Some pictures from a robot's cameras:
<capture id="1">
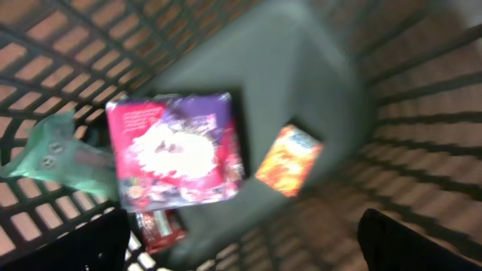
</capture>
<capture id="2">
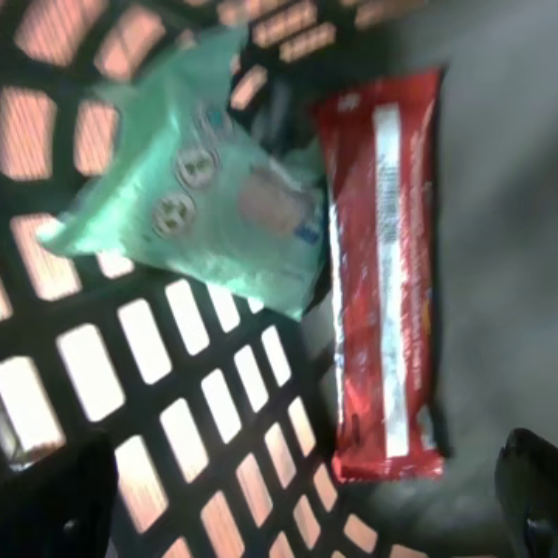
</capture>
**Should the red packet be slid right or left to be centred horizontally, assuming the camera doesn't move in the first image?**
right

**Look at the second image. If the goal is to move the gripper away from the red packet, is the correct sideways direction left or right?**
left

